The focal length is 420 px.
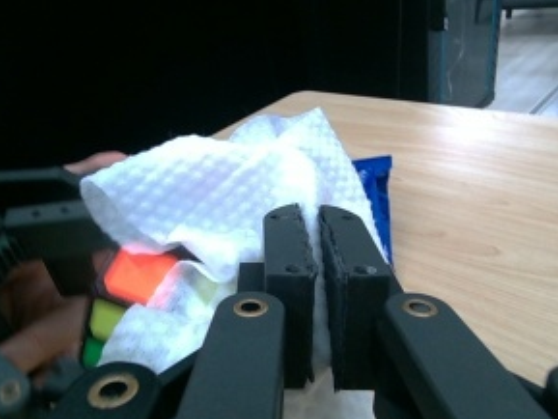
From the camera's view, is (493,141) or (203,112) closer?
(493,141)

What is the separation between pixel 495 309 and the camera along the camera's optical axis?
0.262 m

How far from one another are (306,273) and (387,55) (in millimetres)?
1476

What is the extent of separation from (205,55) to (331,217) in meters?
1.287

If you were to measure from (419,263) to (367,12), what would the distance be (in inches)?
49.95

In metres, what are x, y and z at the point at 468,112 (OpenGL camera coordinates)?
(0.229, 0.117, -0.511)

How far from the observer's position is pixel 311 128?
5.49 inches

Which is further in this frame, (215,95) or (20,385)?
(215,95)

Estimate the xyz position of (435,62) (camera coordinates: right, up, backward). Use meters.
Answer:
(0.538, 0.505, -1.454)

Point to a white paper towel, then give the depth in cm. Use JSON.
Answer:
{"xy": [213, 203], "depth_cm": 11.9}

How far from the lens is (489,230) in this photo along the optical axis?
1.067 feet

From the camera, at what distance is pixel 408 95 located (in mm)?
1478

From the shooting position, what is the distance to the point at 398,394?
6.5 centimetres

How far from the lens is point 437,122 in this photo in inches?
19.85

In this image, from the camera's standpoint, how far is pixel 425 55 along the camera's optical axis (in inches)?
55.28

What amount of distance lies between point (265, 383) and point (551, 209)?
0.355 meters

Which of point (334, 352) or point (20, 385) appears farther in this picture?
point (20, 385)

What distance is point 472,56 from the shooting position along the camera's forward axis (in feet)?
5.671
